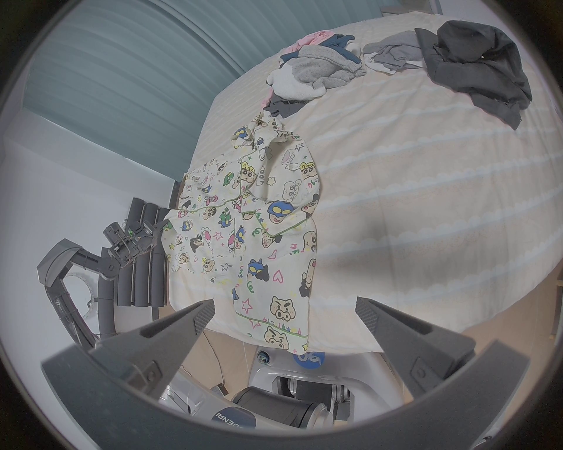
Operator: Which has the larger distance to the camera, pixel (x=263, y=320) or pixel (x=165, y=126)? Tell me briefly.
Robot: In this photo, of pixel (x=263, y=320) and pixel (x=165, y=126), the more distant one is pixel (x=165, y=126).
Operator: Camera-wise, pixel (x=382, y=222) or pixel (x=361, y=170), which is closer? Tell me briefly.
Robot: From the camera's viewpoint, the closer of pixel (x=382, y=222) and pixel (x=361, y=170) is pixel (x=382, y=222).
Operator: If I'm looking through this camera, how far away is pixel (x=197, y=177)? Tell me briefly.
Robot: The z-distance from the camera to pixel (x=197, y=177) is 563 millimetres.
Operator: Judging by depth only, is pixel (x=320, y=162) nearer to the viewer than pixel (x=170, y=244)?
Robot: yep
